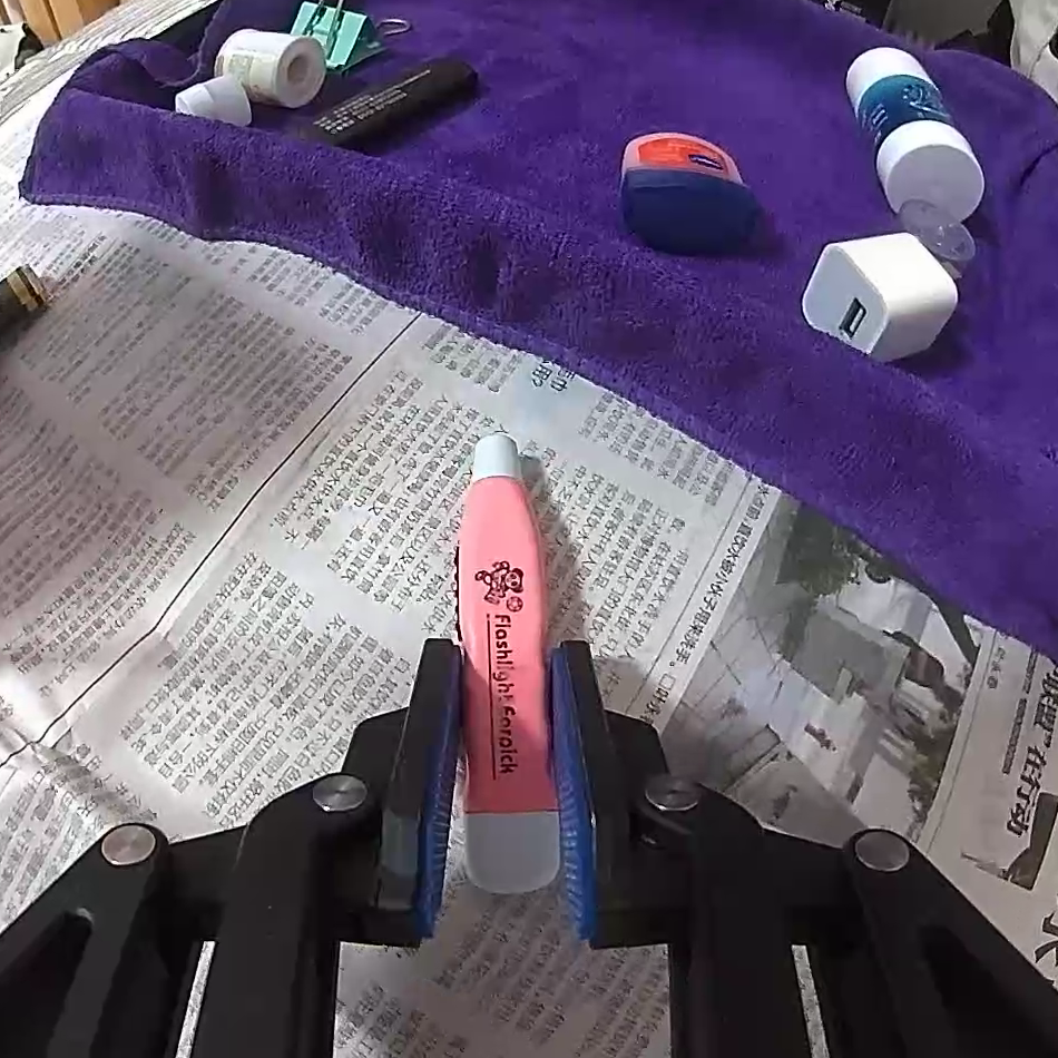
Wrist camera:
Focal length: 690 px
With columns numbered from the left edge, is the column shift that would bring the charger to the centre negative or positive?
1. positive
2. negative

2

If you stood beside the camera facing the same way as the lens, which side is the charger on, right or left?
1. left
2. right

2

